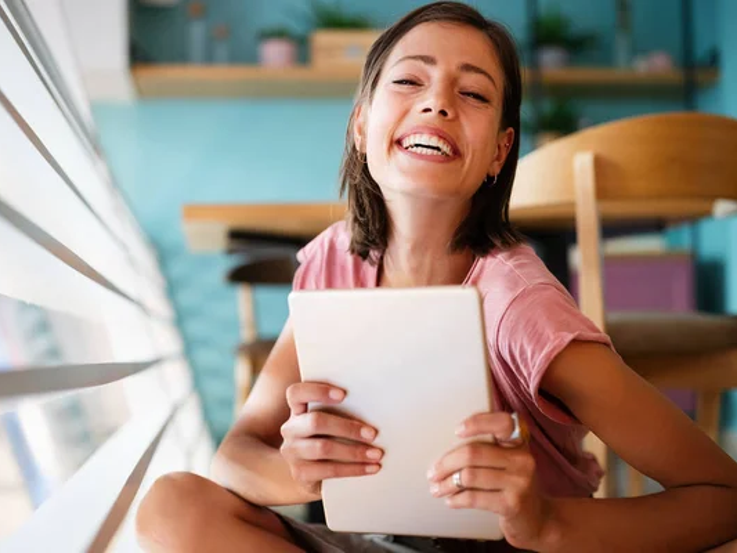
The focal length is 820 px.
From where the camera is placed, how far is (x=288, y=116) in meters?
3.75

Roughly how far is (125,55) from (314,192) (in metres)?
0.99

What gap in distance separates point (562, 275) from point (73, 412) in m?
1.45

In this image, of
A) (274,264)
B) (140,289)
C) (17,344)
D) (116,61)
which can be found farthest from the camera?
(116,61)

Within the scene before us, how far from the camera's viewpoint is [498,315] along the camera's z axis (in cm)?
80

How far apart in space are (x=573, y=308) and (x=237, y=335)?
9.74 feet

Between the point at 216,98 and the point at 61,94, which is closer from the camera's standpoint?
the point at 61,94

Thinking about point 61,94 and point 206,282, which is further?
point 206,282

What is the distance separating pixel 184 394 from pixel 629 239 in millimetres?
2183

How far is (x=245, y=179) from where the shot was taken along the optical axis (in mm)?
3723

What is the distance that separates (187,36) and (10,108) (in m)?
3.23

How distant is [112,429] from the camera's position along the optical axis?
1.07 meters

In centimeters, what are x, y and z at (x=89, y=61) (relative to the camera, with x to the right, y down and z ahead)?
(-113, -87, 333)

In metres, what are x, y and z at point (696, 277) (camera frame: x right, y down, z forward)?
(1.38, 0.00, 3.45)

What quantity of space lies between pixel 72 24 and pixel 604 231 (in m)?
2.26

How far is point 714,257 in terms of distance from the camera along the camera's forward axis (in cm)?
342

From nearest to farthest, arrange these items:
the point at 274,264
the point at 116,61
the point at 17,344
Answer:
the point at 17,344, the point at 274,264, the point at 116,61

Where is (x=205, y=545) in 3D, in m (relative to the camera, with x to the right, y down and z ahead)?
(-0.16, 0.26, 0.80)

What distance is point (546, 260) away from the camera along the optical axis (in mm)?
2159

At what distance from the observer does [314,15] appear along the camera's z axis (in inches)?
148

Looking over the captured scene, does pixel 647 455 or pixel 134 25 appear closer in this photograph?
pixel 647 455

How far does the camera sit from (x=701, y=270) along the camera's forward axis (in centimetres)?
347

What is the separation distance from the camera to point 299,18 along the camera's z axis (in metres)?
3.77
